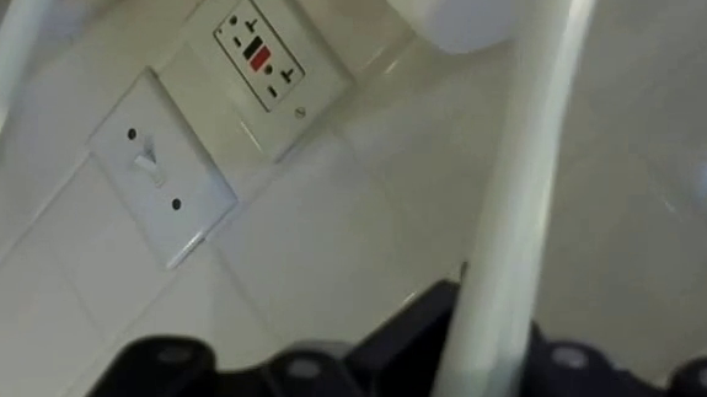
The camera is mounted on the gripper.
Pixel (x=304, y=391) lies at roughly 12 centimetres from the camera.
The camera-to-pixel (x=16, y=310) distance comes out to 65 centimetres.
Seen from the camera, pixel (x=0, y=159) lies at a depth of 66 centimetres.
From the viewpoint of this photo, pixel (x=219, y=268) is 56 centimetres away.
